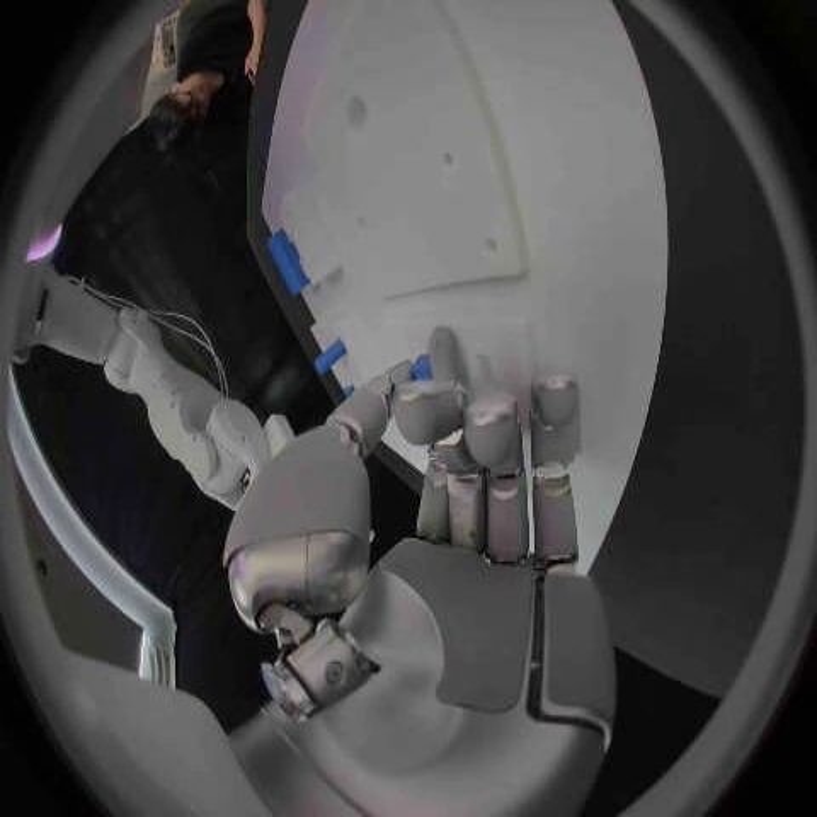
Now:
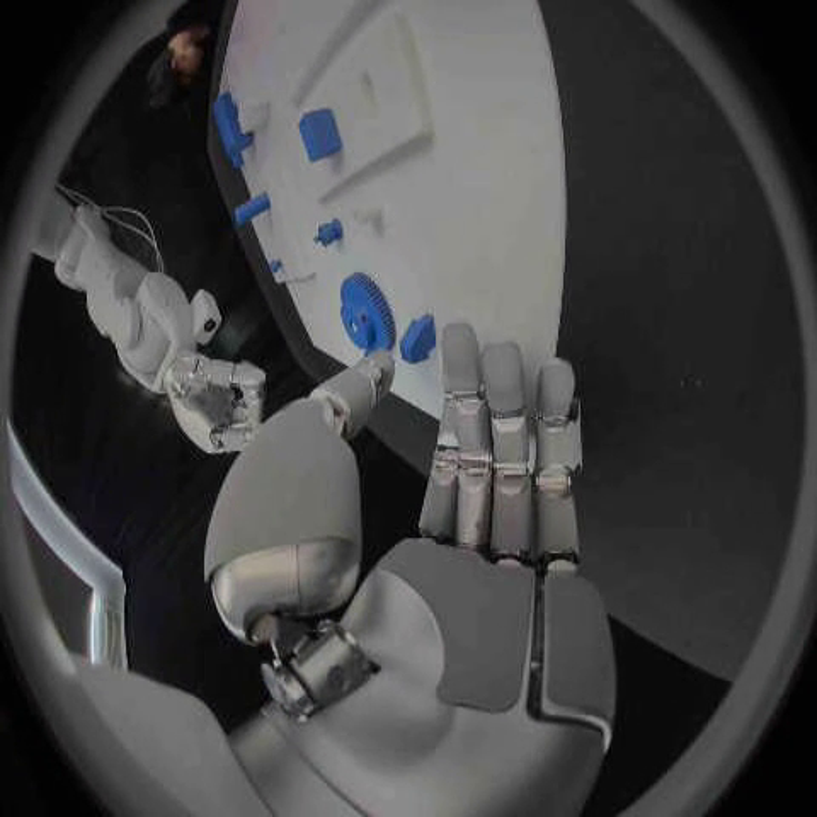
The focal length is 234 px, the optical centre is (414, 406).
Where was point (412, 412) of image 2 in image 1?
hidden
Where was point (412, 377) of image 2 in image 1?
hidden
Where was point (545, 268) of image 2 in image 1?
[605, 503]
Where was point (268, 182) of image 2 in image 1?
[342, 332]
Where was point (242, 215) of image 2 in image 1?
[321, 366]
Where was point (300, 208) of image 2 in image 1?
[384, 370]
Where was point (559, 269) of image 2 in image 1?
[613, 506]
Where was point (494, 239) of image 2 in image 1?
[574, 481]
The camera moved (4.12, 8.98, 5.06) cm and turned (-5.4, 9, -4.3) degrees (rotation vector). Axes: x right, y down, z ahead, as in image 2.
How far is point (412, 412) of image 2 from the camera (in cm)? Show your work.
Match in image 1: hidden, so can't triangulate
Estimated depth: about 26.2 cm
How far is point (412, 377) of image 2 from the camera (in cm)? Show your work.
Match in image 1: hidden, so can't triangulate
Estimated depth: about 19.6 cm
